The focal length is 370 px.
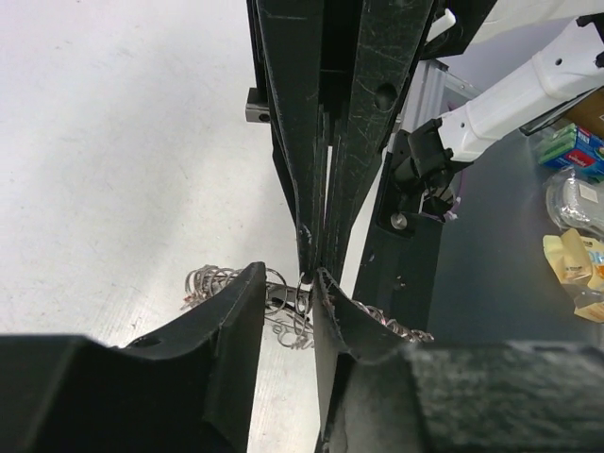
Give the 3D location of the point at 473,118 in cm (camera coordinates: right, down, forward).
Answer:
(21.5, -13.9, 45.6)

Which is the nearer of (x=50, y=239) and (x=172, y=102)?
(x=50, y=239)

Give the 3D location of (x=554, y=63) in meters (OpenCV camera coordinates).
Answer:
(0.257, -0.169, 0.370)

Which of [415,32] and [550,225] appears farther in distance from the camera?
[550,225]

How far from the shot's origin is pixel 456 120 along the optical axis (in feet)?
1.572

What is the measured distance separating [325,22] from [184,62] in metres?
0.536

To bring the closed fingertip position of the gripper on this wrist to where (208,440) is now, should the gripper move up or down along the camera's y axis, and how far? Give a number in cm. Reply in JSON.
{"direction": "down", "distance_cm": 2.5}

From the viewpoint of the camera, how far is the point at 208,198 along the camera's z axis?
534 millimetres

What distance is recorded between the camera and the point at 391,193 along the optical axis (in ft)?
2.055

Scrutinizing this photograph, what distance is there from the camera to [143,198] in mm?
507

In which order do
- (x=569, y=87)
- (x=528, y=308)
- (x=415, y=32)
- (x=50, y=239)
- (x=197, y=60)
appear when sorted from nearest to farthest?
(x=415, y=32) → (x=569, y=87) → (x=50, y=239) → (x=197, y=60) → (x=528, y=308)

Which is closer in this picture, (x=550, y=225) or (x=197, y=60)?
(x=197, y=60)

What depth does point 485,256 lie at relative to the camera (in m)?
0.662

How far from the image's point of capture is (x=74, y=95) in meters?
0.516

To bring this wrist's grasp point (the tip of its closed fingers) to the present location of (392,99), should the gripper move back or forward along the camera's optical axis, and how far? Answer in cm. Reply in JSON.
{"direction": "back", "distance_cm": 1.9}

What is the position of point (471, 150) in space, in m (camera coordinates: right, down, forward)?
(0.223, -0.105, 0.481)

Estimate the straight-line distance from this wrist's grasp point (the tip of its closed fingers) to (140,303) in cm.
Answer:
38.3

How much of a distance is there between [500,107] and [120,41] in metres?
0.545

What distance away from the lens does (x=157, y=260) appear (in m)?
0.490

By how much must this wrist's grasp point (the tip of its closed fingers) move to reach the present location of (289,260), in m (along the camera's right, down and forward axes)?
(-0.011, 0.026, 0.397)

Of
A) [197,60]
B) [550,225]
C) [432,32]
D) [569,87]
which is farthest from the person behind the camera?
[550,225]

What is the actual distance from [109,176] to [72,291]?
0.157 meters

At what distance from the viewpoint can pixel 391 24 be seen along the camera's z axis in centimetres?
11.5

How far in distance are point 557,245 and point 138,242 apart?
74.0 centimetres

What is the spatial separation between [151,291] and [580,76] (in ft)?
1.744

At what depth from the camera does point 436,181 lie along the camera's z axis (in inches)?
21.82

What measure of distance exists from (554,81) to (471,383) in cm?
45.3
